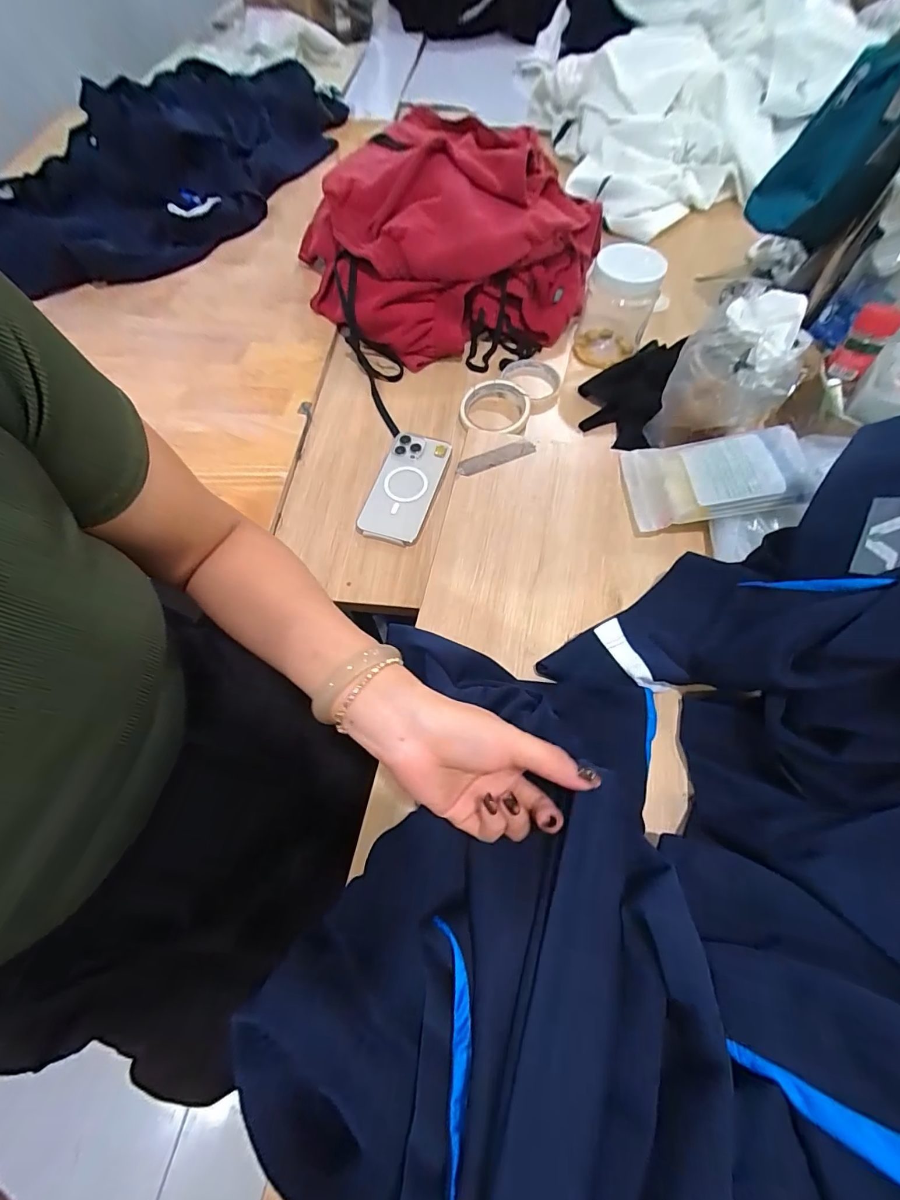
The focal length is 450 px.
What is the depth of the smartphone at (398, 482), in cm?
56.2
